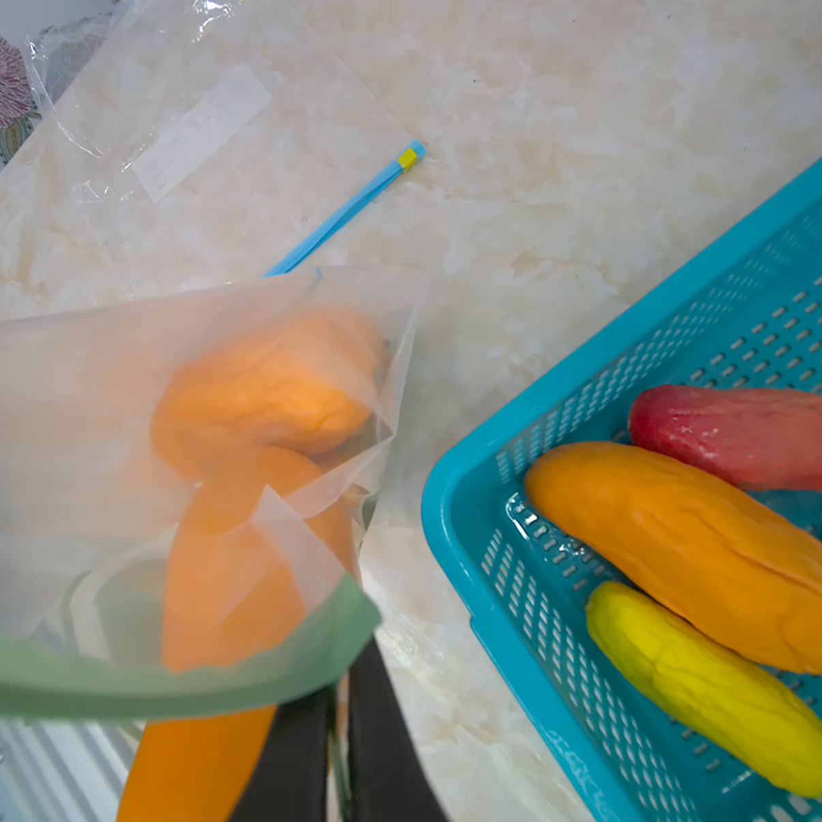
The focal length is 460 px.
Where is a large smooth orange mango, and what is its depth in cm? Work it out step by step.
Position in the image: (718, 557)
Edges: (662, 603), (738, 489)
Apparent span = √((738 - 662)² + (603 - 489)²) = 137 px
True span ≈ 6.5 cm
Depth = focal length × true span / apparent span = 460 × 6.5 / 137 = 21.8 cm
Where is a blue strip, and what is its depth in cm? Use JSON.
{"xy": [394, 169], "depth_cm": 36.1}
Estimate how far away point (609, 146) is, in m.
0.33
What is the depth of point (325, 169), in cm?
38.0
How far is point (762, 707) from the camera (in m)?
0.22
